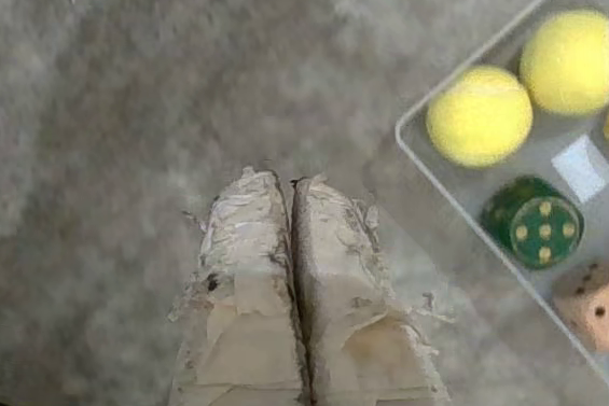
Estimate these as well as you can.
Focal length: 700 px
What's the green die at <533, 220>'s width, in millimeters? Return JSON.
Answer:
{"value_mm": 62}
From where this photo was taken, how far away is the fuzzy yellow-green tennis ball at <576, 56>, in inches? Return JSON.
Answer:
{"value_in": 16.6}
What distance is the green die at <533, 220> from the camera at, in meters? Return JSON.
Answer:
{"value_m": 0.450}
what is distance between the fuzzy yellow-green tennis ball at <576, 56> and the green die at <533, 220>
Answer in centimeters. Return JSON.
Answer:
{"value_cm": 10.5}
